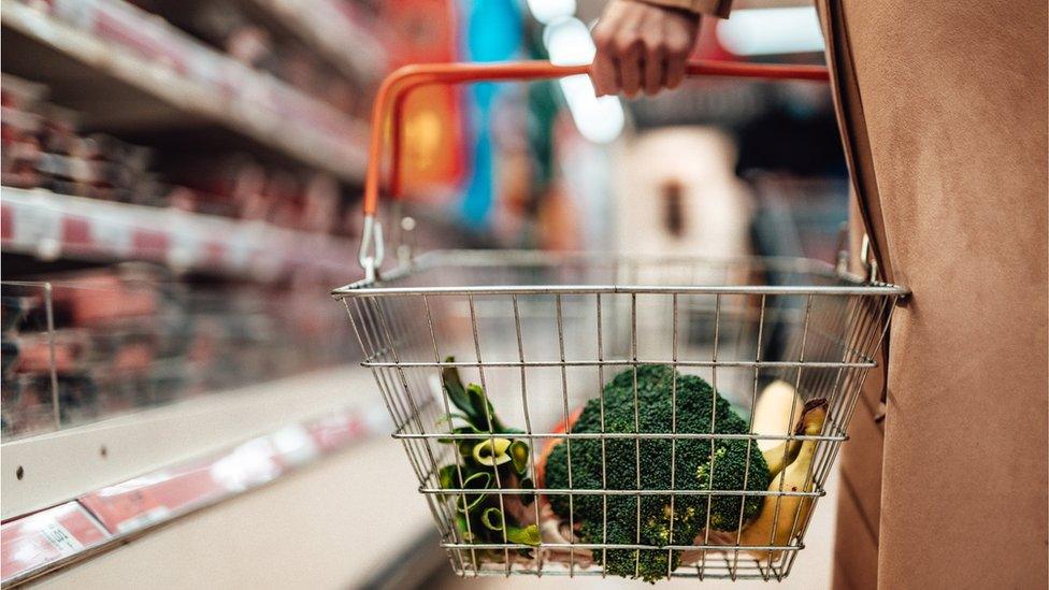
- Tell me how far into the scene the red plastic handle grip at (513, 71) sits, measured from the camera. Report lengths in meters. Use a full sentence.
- In this image, the depth of the red plastic handle grip at (513, 71) is roughly 0.784 m.
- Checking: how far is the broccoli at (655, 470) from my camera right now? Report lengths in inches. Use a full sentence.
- In this image, the depth of the broccoli at (655, 470) is roughly 27.0 in.
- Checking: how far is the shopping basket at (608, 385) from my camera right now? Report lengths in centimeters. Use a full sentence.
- Relative to the camera, the shopping basket at (608, 385) sits at a depth of 74.2 cm.
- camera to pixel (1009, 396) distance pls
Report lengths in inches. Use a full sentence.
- From the viewpoint of this photo, pixel (1009, 396) is 23.8 in away.
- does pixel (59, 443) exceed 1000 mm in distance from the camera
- no
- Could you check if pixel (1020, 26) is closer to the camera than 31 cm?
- no
